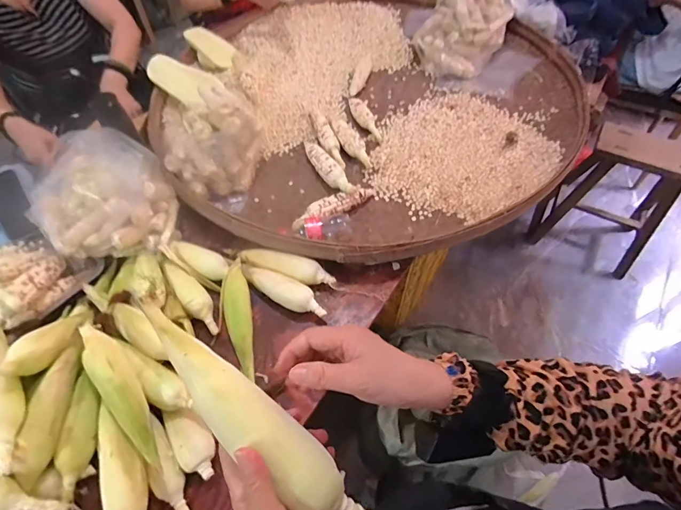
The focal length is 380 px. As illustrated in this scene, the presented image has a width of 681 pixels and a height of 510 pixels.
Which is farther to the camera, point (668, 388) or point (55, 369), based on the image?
point (55, 369)

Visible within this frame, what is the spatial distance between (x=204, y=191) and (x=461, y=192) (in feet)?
2.09

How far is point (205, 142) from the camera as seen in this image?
884 mm

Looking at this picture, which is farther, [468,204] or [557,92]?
[557,92]

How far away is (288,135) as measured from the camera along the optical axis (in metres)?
1.08

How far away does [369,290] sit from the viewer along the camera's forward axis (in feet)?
2.73

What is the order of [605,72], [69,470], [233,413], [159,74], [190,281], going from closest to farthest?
[233,413], [69,470], [190,281], [159,74], [605,72]

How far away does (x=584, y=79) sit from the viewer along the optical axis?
1219 millimetres

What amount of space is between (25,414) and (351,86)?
1106 mm

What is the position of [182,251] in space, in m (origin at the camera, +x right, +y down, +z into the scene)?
(-0.346, -0.008, 0.834)

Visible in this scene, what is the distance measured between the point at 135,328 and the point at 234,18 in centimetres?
126.3

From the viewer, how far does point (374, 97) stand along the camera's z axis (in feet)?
3.92

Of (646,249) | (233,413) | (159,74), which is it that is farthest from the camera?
(646,249)

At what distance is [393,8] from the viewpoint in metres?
1.54

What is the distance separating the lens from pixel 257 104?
3.746ft

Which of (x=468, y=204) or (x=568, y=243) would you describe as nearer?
(x=468, y=204)

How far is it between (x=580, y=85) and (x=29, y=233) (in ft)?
5.24

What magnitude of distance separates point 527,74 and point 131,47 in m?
1.29

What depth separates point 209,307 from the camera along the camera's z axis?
775 millimetres

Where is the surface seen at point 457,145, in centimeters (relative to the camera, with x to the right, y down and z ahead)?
(32.3, -30.3, 105.1)

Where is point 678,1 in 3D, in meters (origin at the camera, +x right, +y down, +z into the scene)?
(1.281, -0.963, 1.444)

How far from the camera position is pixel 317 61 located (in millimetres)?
1294

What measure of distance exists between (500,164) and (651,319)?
1.46 meters
